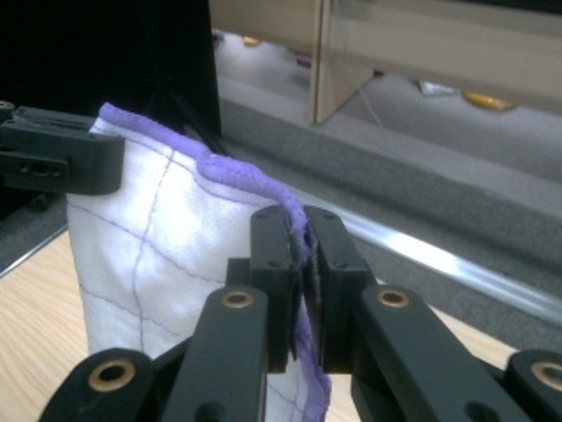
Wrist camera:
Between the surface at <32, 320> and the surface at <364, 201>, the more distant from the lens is the surface at <364, 201>.
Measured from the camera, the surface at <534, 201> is 1459 mm away.
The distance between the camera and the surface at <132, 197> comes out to 138 mm.
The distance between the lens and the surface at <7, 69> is 990 mm.
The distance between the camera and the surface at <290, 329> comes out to 83 mm.
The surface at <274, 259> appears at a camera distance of 80 mm.
